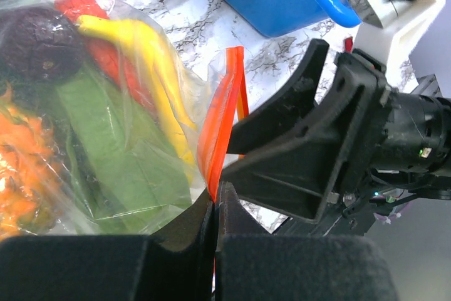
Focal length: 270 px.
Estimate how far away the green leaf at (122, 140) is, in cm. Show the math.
Real size ≈ 12.6 cm
Edge pixels: (104, 78), (149, 227)
Apparent size = √((149 − 104)² + (227 − 78)²) = 156 px
Distance = focal length × real size ÷ apparent size = 270 × 12.6 ÷ 156 = 21.8 cm
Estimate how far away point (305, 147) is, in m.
0.163
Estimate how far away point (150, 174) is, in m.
0.226
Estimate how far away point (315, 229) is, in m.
0.401
